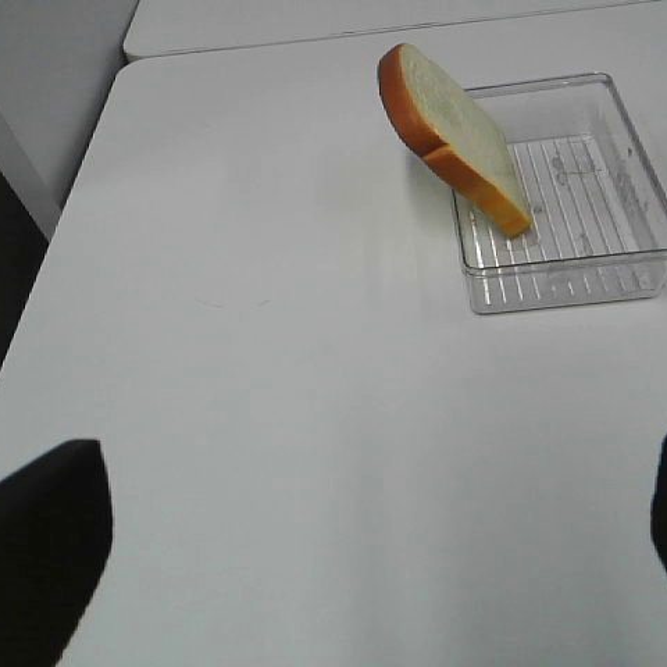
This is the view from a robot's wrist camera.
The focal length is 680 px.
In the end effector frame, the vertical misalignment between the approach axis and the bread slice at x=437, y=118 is 0.027 metres up.
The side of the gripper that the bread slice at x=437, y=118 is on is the right.
